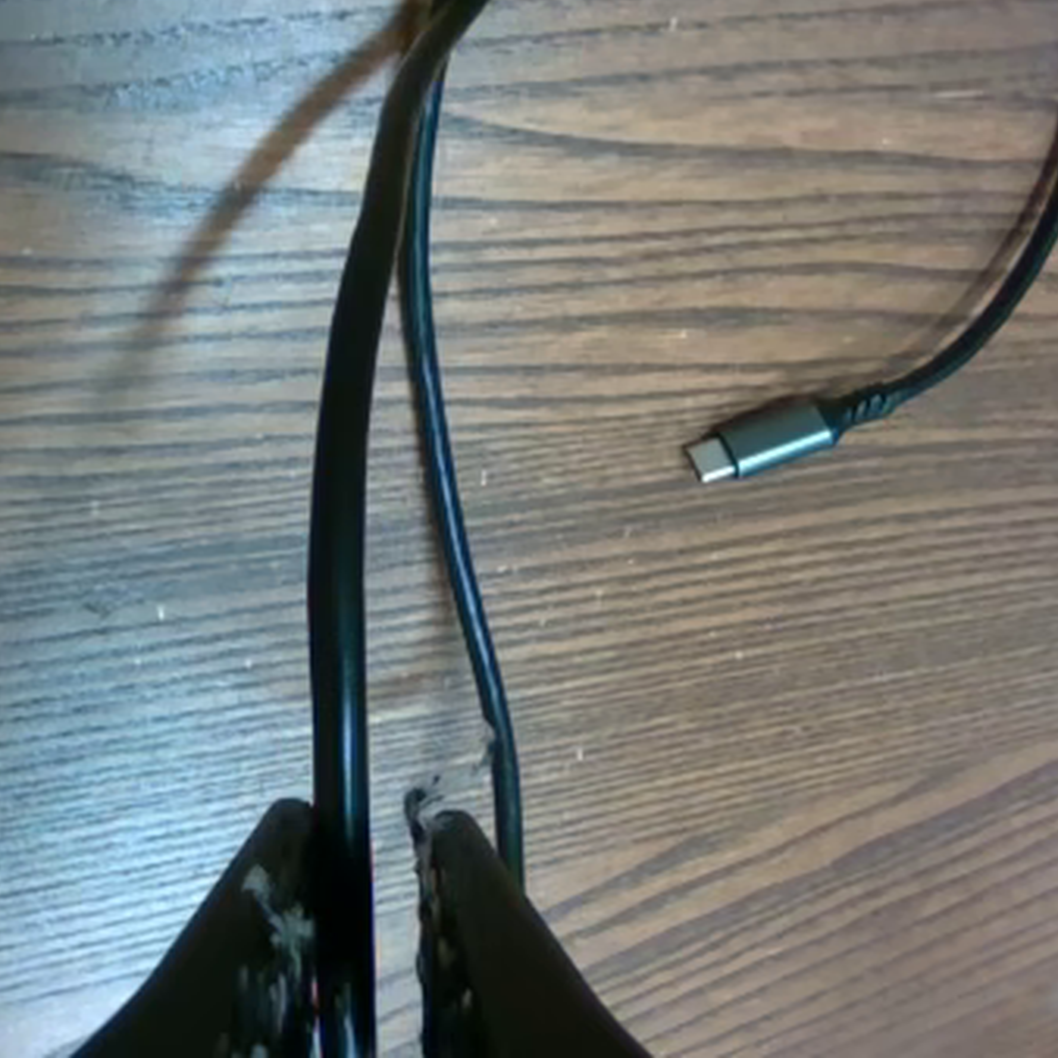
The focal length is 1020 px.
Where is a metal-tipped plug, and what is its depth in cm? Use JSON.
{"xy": [774, 433], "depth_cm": 20.9}
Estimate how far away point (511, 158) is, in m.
0.178
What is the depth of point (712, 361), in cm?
20.4
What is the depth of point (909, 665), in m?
0.247
